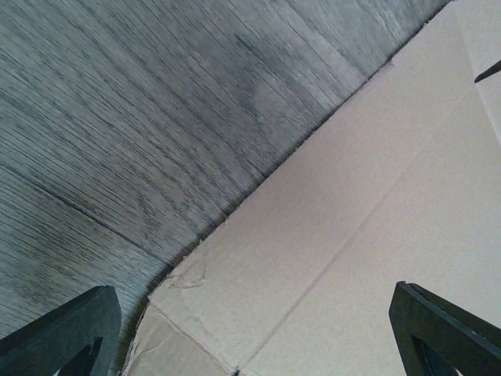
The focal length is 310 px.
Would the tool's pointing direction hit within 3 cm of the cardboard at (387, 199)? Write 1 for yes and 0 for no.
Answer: 0
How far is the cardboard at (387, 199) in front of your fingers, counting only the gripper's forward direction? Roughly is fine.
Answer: 4 in
